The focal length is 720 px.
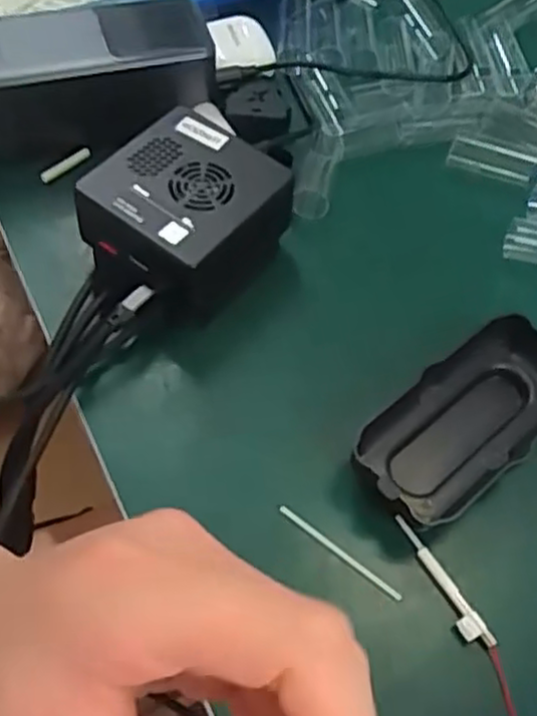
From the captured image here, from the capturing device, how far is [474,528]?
0.305m

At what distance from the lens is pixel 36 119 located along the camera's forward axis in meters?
0.391

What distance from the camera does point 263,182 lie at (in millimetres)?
331

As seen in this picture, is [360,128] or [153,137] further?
[360,128]

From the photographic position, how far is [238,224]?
32.3cm

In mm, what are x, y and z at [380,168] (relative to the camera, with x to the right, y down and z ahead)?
(65, -109, 421)

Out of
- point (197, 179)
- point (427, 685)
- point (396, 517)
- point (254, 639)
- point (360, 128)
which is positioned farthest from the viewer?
point (360, 128)

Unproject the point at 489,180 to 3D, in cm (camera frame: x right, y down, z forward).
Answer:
(12.8, -10.3, 42.1)

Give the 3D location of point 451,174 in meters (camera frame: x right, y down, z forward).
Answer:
(0.107, -0.107, 0.424)

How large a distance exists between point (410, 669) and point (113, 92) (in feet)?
1.032

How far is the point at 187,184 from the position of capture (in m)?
0.330

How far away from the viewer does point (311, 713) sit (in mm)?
121

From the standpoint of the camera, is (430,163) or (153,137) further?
(430,163)

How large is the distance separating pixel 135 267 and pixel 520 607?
0.224 m

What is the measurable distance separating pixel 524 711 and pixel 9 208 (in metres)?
0.338

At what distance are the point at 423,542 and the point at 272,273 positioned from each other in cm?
15.6

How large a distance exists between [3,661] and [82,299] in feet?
0.759

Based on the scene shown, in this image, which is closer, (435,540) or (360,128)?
(435,540)

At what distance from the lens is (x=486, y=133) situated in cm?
42.6

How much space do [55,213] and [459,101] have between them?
0.240 meters

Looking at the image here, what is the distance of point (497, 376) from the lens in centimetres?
33.9

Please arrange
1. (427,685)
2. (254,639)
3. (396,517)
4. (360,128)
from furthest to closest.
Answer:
(360,128) > (396,517) > (427,685) > (254,639)

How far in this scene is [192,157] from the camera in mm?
339
